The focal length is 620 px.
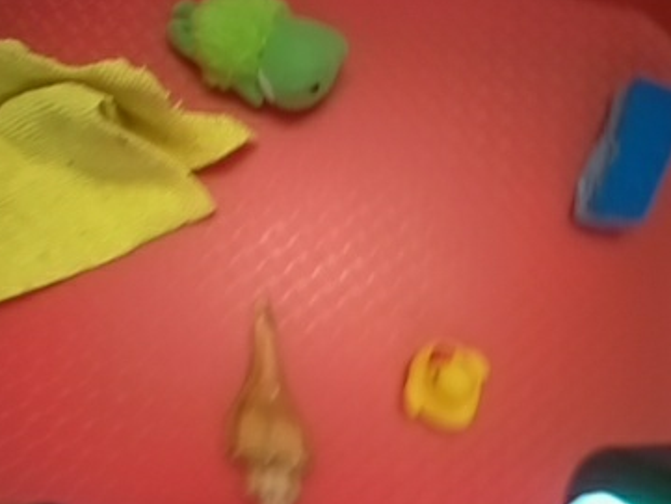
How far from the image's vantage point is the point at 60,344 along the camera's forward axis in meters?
0.24

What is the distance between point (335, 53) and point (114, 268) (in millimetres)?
125

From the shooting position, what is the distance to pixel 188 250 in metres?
0.26

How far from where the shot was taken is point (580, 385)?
257mm

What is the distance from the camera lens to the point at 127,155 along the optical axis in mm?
238

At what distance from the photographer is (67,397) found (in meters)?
0.24

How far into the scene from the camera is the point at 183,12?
0.27 meters

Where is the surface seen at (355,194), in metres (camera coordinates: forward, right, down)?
(0.266, 0.009, -0.025)

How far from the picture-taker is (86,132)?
23.1cm

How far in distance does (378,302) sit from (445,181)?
61 mm

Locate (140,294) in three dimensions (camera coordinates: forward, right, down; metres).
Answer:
(0.251, -0.080, 0.017)

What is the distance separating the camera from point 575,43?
0.948ft

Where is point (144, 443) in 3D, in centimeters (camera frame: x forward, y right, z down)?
(23.9, -7.7, 7.6)

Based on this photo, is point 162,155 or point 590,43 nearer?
point 162,155

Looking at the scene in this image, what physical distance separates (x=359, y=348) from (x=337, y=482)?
56mm

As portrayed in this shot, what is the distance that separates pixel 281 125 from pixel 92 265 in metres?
0.10

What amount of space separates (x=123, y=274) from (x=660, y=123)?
0.772ft

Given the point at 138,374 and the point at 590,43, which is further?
the point at 590,43

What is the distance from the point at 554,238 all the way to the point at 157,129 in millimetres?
172

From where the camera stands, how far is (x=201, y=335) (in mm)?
249
